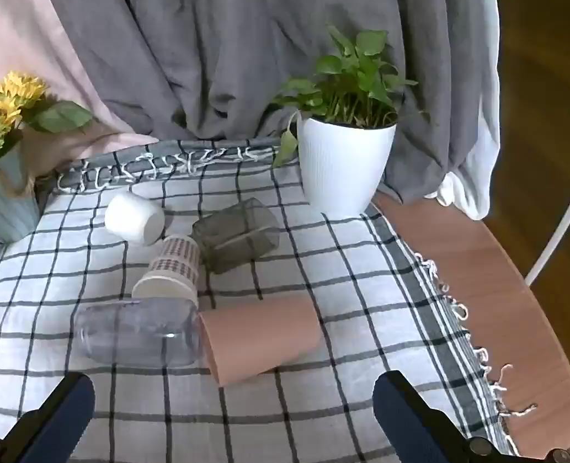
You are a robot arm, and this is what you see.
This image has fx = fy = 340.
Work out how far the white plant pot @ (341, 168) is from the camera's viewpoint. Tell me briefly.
About 45.0 cm.

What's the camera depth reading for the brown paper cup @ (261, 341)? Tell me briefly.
That's 28.7 cm.

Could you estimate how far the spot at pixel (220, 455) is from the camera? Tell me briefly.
25.3 cm or so.

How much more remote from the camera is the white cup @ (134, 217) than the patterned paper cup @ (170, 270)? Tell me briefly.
The gap is 8.3 cm.

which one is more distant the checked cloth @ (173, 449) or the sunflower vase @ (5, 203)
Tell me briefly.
The sunflower vase is deeper.

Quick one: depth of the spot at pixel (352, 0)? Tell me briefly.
Roughly 40.7 cm from the viewpoint.

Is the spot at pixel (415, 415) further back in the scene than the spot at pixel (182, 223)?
no

